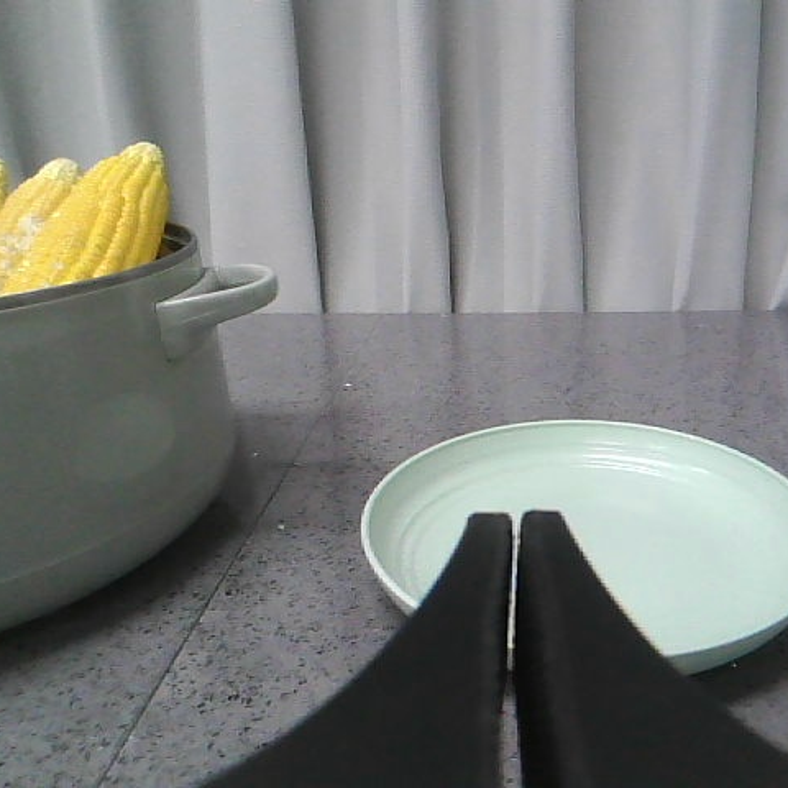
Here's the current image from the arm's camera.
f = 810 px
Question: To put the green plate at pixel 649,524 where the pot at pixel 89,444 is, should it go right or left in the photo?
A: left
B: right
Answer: A: left

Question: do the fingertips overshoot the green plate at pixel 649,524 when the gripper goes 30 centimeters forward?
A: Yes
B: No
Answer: A: Yes

